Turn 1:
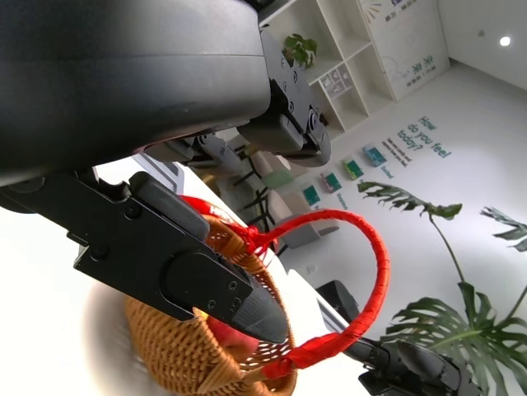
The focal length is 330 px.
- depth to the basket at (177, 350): 0.23 m
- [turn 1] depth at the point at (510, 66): 2.91 m
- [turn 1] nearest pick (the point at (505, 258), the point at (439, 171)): The point at (505, 258)
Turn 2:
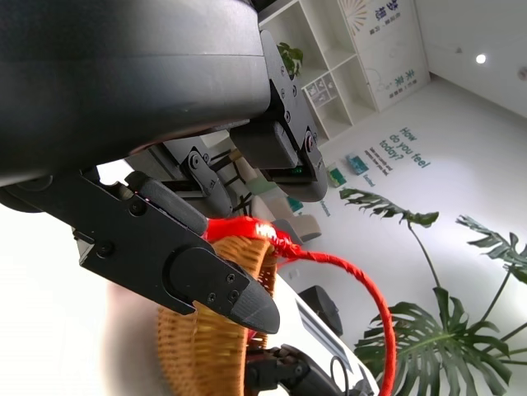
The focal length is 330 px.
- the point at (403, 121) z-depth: 3.70 m
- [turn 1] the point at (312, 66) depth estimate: 3.75 m
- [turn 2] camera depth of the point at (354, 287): 2.82 m
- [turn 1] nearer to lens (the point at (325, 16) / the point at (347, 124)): The point at (325, 16)
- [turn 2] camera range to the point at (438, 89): 3.71 m
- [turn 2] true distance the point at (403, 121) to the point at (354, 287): 2.04 m
